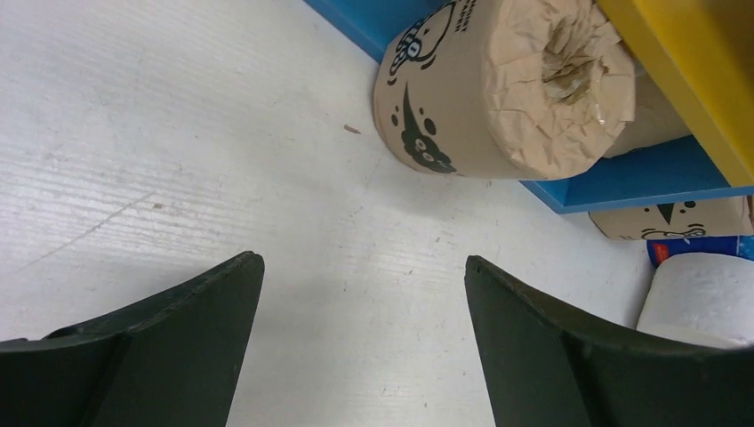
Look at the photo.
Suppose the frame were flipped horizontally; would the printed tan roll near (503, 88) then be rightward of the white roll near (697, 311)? yes
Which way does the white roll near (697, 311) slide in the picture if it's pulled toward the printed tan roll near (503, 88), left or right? left
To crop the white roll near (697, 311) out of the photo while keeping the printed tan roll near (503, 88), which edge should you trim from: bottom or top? bottom
